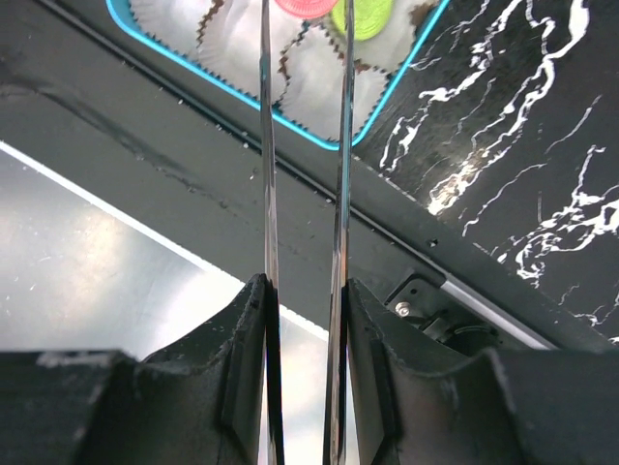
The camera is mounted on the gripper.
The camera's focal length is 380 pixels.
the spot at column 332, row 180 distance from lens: 335 mm
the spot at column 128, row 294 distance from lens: 388 mm
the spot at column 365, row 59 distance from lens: 267 mm
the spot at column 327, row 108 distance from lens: 284 mm
